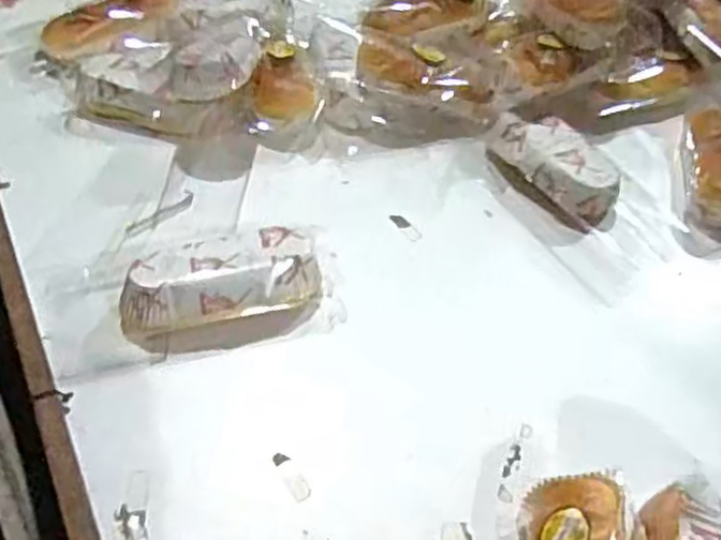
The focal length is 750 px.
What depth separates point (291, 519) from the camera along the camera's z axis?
488mm

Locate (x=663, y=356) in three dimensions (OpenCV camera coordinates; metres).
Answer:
(0.246, 0.070, 0.600)

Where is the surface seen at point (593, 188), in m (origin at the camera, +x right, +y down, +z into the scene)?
(0.208, -0.073, 0.660)

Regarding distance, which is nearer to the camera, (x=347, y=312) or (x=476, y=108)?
(x=347, y=312)

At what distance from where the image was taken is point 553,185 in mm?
678

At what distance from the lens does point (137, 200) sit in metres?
0.671

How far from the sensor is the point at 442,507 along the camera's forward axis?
0.501 m

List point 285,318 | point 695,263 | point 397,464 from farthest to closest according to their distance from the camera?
point 695,263
point 285,318
point 397,464

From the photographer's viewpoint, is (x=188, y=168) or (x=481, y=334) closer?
(x=481, y=334)

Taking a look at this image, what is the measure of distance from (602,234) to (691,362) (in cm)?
13.9

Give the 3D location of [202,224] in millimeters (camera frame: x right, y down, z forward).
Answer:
(-140, -40, 661)

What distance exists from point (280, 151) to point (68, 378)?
0.957 feet

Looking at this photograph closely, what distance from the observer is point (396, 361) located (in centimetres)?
57.2

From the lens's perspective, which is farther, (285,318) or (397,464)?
(285,318)

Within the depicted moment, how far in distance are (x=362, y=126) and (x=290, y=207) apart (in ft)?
0.406

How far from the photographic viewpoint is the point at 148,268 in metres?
0.563

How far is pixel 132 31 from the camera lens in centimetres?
81.2

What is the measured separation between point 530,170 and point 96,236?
39.2 cm

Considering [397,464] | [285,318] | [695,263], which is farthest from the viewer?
[695,263]

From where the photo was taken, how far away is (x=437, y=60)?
29.04 inches

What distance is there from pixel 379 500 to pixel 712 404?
0.900 feet

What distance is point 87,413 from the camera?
0.532 metres

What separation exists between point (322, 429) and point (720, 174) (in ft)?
1.417
